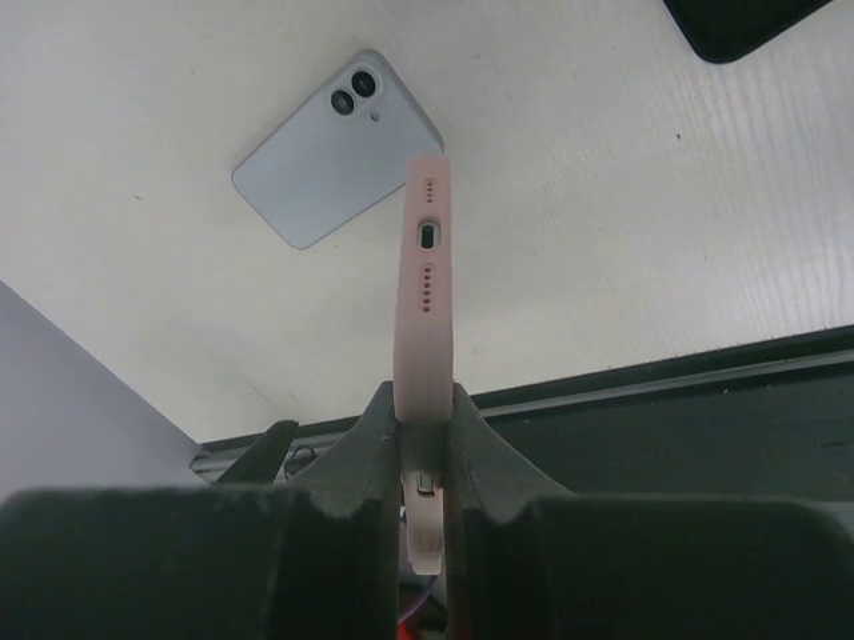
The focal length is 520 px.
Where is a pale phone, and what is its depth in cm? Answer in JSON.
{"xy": [339, 154], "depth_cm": 31.1}
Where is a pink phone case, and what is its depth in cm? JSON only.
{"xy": [424, 323], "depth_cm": 10.6}
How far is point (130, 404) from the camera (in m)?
0.715
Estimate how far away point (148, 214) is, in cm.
41.2
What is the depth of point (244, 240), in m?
0.396
